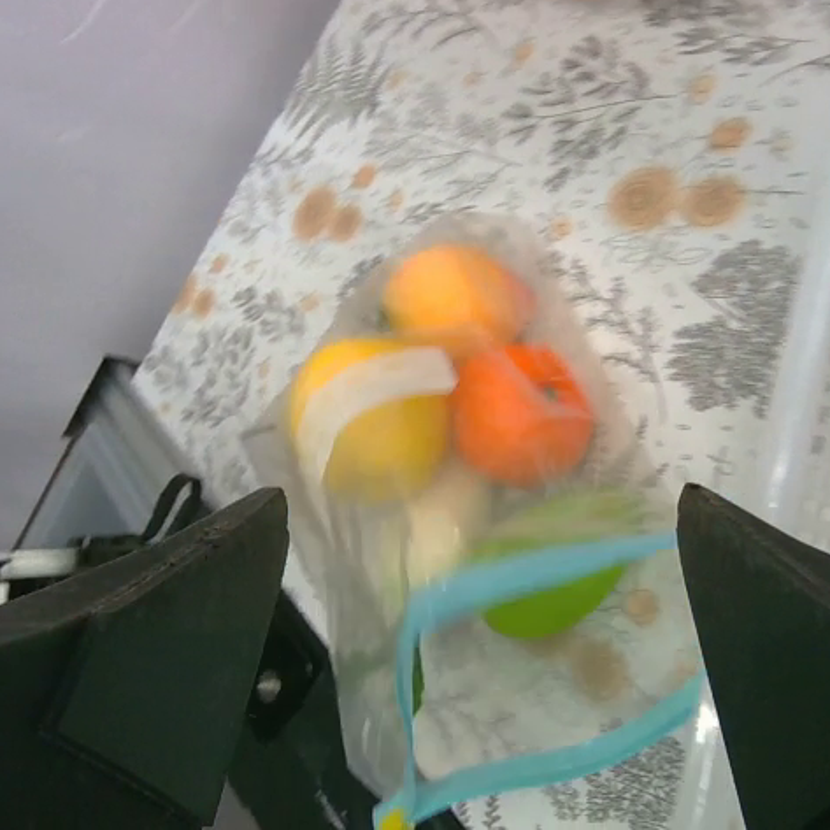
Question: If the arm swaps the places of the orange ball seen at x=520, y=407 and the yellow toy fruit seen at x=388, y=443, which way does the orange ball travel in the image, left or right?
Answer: left

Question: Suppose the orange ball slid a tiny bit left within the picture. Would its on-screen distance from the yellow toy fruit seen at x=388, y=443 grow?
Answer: no

